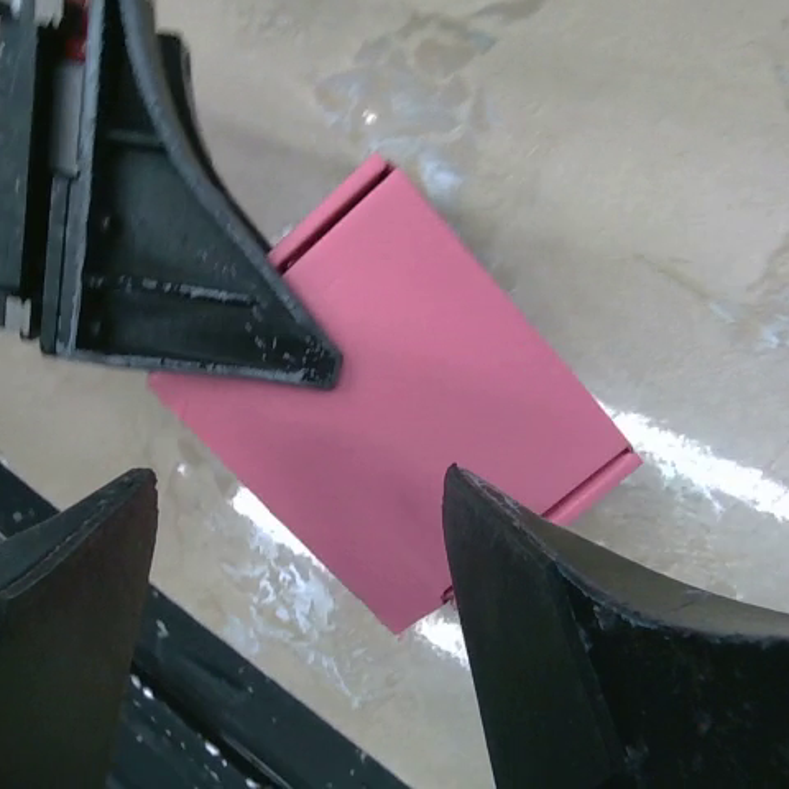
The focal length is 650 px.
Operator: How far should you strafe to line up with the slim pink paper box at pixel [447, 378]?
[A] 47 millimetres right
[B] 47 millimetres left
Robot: A
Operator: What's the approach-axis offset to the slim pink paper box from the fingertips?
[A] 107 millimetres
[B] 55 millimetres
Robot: B
